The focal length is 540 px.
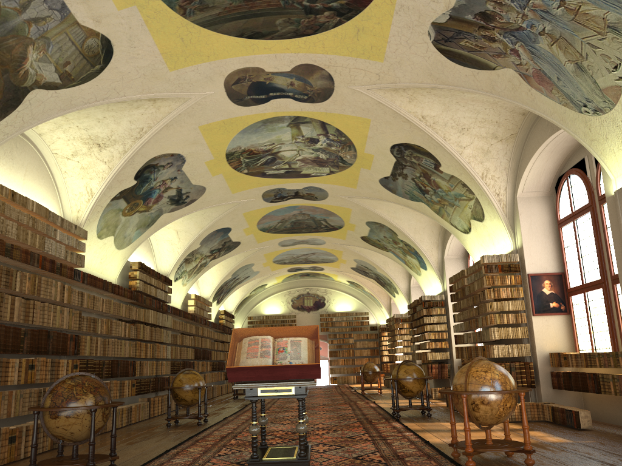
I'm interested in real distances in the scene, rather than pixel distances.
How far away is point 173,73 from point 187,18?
162 cm

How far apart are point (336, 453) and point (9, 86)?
26.1 feet

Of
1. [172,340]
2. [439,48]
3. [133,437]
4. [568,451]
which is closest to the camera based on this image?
[568,451]

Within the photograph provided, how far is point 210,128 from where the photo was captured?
44.1 ft

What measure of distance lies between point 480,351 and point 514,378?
1.41 m

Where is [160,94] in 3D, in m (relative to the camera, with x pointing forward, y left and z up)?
(11.26, 3.16, 3.13)

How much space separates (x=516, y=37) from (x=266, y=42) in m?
4.52

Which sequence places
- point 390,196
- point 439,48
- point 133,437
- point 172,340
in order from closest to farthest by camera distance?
point 439,48 → point 133,437 → point 390,196 → point 172,340

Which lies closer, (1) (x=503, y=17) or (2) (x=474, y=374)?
(2) (x=474, y=374)

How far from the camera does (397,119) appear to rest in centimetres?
1274

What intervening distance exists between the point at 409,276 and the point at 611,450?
20.6 metres

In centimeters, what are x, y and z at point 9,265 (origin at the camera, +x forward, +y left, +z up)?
(1096, 614, -44)

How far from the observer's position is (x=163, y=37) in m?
9.64

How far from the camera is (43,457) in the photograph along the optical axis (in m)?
9.51

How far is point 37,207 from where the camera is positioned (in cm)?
1086

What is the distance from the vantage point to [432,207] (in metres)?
16.7

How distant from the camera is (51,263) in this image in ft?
37.5

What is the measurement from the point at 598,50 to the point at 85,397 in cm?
867

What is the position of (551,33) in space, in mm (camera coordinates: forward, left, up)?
(7990, -3564, 3120)

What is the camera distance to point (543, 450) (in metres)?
8.25

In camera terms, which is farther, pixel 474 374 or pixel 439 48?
pixel 439 48

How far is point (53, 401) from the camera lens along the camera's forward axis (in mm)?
7372

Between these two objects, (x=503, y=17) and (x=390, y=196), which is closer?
(x=503, y=17)
